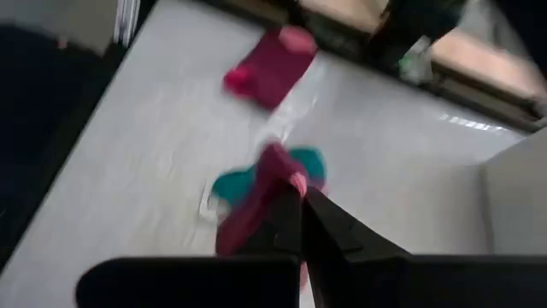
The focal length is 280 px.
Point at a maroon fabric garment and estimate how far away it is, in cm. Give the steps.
Location: (268, 72)
Edge pixels: (250, 53), (293, 87)
Span in pixels = sqrt((293 - 250)^2 + (87 - 53)^2) = 55 px
Actual span ≈ 7.4 cm
Distance from the camera = focal length * actual span / span in pixels = 280 * 7.4 / 55 = 37.7 cm
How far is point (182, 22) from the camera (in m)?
0.383
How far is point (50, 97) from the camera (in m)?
0.305
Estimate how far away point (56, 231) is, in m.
0.262
